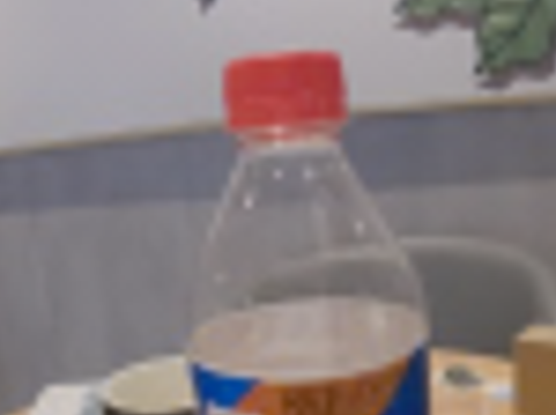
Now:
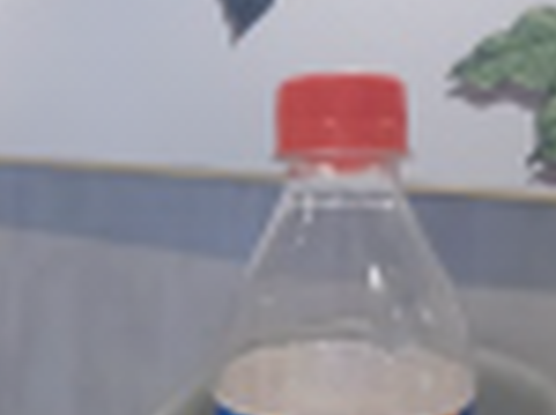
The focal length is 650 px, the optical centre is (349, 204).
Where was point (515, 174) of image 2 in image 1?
[465, 84]
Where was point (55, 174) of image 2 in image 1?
[61, 154]
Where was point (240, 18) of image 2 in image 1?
out of view
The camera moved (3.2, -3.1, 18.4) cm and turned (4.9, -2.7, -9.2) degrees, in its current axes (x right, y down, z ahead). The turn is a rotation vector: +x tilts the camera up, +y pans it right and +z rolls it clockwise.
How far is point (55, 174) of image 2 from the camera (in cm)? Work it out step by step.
Same point in image 1: (61, 154)
Lens distortion: too large to triangulate
Estimated depth ≈ 130.5 cm
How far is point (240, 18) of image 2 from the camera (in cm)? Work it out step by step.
Same point in image 1: out of view, so can't triangulate
Estimated depth ≈ 118.8 cm
